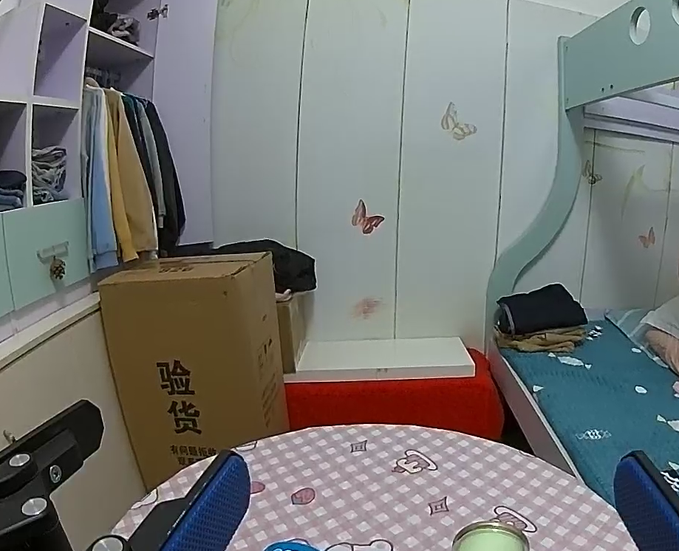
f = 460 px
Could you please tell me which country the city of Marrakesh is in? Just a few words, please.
Morocco, in North Africa
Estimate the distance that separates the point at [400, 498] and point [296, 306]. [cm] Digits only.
122
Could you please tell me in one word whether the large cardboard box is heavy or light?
Unknown
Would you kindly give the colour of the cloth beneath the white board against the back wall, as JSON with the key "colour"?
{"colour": "red"}
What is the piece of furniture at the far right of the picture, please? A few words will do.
A bed
